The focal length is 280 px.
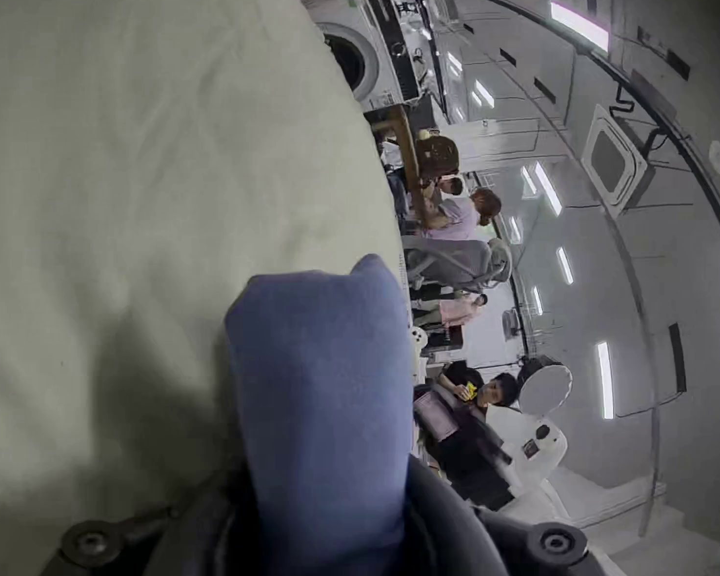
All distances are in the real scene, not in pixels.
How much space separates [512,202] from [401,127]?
8122 mm

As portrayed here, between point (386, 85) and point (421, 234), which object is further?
point (421, 234)

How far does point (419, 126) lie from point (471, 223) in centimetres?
80.7

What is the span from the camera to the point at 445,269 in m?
1.524

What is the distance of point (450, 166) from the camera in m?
1.490

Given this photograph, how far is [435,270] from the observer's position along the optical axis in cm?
155.1

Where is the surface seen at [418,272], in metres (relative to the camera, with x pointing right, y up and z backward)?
(0.335, 0.091, -1.567)

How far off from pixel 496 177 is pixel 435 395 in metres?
9.190

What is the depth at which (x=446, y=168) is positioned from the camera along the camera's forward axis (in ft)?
4.908

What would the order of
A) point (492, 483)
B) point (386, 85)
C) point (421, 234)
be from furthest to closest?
point (421, 234)
point (386, 85)
point (492, 483)

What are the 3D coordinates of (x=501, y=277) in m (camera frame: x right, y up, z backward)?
(0.792, 0.072, -1.440)

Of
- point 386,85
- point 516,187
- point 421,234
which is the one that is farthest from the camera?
point 516,187

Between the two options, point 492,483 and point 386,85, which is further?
point 386,85

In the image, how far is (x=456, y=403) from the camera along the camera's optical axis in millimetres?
214

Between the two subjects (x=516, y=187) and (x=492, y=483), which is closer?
(x=492, y=483)

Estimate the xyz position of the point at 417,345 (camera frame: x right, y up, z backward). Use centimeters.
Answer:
(16.5, -15.9, -76.4)

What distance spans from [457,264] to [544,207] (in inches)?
282.22

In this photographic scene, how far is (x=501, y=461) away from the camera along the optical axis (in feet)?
0.572

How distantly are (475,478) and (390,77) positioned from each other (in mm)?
1391

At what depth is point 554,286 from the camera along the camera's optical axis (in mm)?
6468

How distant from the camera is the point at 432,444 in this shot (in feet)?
0.636

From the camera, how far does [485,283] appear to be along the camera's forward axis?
1.479 m

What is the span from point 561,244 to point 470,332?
3467 mm
